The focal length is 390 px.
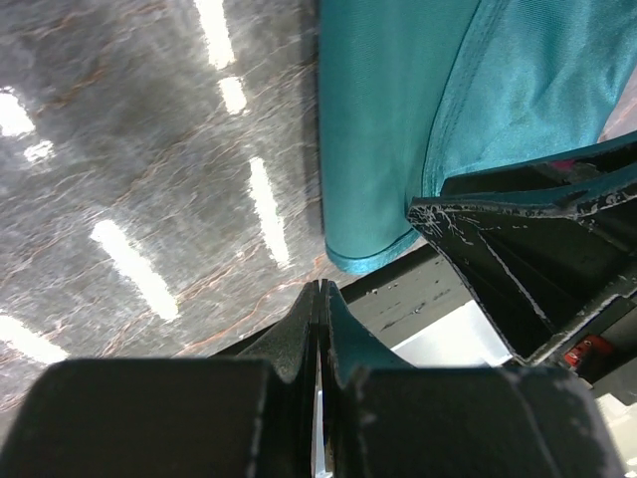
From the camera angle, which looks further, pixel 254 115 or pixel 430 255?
pixel 430 255

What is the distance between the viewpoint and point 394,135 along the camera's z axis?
158mm

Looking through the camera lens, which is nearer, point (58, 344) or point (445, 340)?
point (58, 344)

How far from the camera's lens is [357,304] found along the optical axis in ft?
0.873

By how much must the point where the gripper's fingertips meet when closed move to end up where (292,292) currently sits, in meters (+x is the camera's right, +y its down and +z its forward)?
(-0.016, 0.010, 0.067)

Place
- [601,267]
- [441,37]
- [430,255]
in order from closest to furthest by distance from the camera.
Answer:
1. [601,267]
2. [441,37]
3. [430,255]

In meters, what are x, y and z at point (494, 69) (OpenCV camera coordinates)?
(0.074, -0.074, 0.168)

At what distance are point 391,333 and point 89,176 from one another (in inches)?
10.59

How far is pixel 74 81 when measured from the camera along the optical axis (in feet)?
0.319

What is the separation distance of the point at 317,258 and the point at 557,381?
0.175 meters

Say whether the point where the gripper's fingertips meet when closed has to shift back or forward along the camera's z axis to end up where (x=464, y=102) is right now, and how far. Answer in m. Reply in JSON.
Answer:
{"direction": "forward", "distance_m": 0.024}

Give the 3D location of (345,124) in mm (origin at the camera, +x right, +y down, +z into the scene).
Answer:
(8, -42, 141)

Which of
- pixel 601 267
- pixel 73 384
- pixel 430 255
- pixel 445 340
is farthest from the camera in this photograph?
pixel 445 340

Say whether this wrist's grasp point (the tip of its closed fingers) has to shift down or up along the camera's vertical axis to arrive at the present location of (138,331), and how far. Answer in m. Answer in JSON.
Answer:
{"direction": "down", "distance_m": 0.022}

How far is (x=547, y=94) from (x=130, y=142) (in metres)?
0.188

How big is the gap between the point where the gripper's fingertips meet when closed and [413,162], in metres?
0.075

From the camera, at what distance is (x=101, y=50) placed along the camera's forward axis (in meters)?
0.096

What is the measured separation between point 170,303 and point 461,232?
128mm

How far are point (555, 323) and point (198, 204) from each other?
13.1 centimetres

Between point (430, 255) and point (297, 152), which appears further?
point (430, 255)

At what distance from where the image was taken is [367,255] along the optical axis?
179mm

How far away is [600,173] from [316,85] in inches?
4.06

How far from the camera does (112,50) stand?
97 mm

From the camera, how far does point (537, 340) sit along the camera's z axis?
0.459ft

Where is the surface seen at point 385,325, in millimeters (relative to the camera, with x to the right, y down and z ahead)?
(49, 68, 313)

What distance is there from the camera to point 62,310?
144 mm

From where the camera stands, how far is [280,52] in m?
0.119
